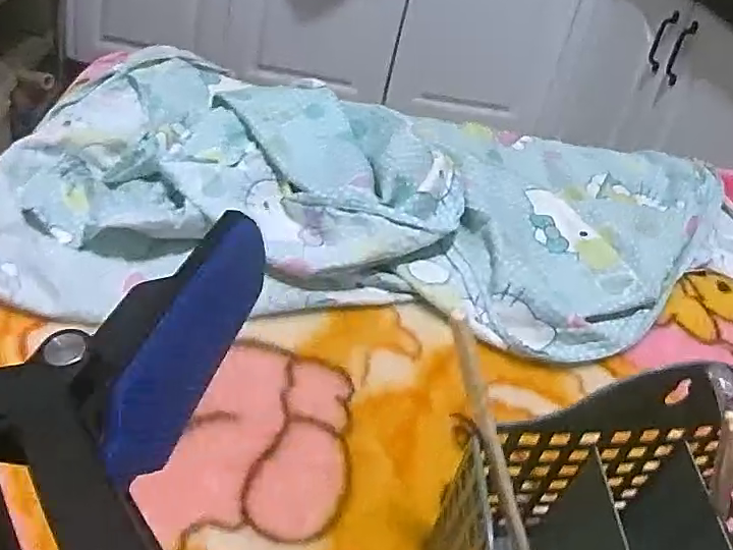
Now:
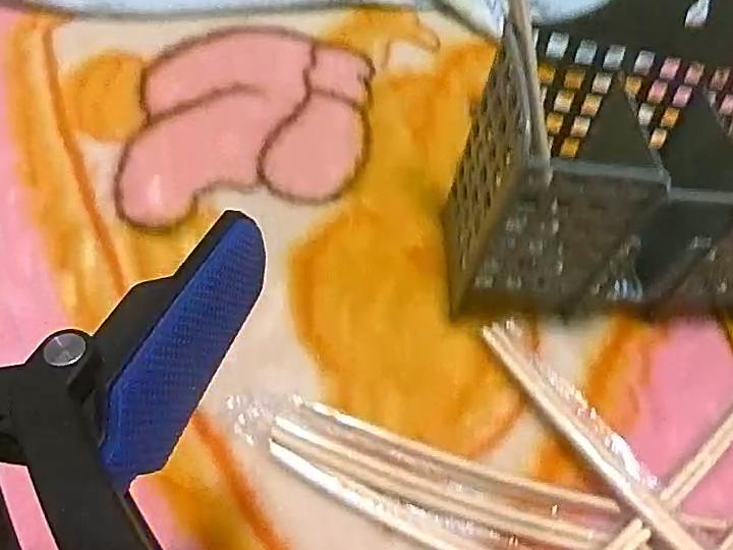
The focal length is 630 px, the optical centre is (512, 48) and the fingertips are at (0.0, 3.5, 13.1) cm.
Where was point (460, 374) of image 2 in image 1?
out of view
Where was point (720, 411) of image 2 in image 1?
out of view
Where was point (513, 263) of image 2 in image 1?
out of view
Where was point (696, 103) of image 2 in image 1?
[677, 454]
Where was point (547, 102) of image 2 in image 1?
[522, 475]
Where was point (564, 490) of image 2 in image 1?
out of view
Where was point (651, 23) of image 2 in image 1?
[628, 414]
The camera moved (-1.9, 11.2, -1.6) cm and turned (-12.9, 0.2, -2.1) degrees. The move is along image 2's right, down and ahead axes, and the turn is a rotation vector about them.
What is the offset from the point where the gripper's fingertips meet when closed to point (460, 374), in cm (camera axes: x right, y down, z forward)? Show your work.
In image 1: out of view, so can't triangulate
Depth: about 24.9 cm
Right of the camera: about -2.3 cm
Down from the camera: about 14.3 cm
Offset = (right, down, depth) - fingertips = (-2.3, 14.3, 24.9) - (0.0, 3.5, 13.1) = (-2.3, 10.8, 11.8) cm
Between the fingers? no
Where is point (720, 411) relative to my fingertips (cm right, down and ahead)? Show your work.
In image 1: out of view, so can't triangulate
Depth: about 26.6 cm
Right of the camera: about 10.5 cm
Down from the camera: about 18.3 cm
Offset = (right, down, depth) - fingertips = (10.5, 18.3, 26.6) - (0.0, 3.5, 13.1) = (10.5, 14.8, 13.5) cm
Between the fingers? no
